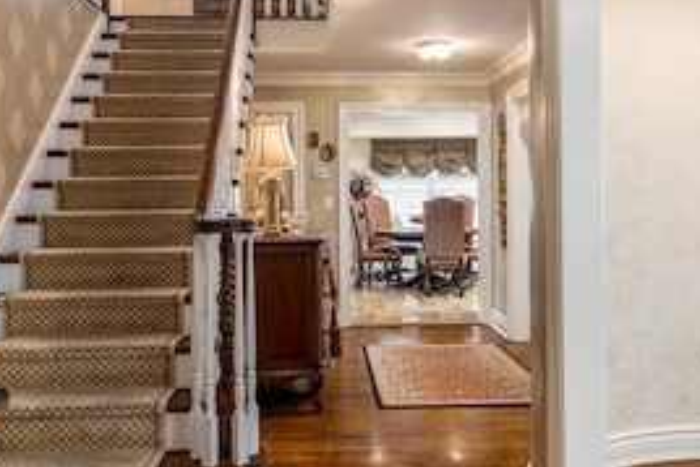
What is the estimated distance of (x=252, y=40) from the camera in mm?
5005

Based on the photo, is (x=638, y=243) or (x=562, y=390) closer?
(x=562, y=390)

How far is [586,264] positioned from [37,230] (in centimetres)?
288

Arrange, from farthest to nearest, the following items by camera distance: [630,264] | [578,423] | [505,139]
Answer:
1. [505,139]
2. [630,264]
3. [578,423]

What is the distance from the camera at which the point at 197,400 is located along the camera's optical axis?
2.91m

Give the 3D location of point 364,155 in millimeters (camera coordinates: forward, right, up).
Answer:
(12479, 231, 1365)

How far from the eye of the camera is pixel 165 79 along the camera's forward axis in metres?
4.85

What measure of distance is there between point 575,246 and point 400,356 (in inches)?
134

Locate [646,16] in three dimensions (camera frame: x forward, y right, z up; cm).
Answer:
(336, 136, 100)

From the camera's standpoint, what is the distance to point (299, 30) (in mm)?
5141

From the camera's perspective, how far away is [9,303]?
344 centimetres

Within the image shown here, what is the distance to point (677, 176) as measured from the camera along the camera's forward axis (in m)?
3.45

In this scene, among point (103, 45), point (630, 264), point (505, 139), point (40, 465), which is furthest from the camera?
point (505, 139)

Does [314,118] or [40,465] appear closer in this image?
[40,465]

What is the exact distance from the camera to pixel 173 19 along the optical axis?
5.50m

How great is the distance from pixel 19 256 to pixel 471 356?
3.27 meters

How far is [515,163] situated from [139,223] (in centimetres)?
320

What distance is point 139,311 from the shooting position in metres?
3.44

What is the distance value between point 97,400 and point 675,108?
2865mm

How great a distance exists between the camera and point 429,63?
6.26m

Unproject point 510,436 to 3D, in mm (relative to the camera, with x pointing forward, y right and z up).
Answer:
(3804, 807, -1016)

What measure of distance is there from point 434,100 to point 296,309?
10.1ft

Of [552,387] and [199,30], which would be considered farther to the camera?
[199,30]
